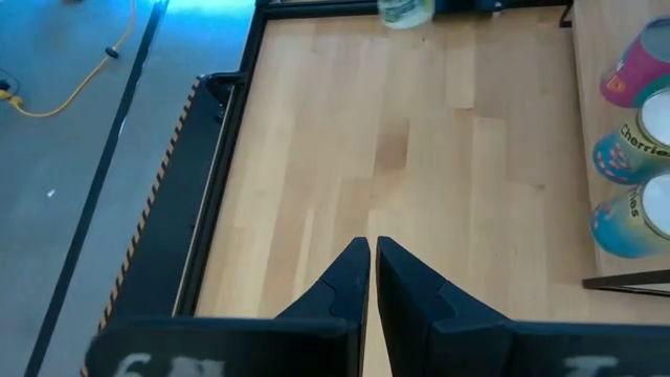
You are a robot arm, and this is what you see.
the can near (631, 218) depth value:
0.317 m
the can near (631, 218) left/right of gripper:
right
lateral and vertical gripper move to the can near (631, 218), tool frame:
0.268 m right, 0.077 m down
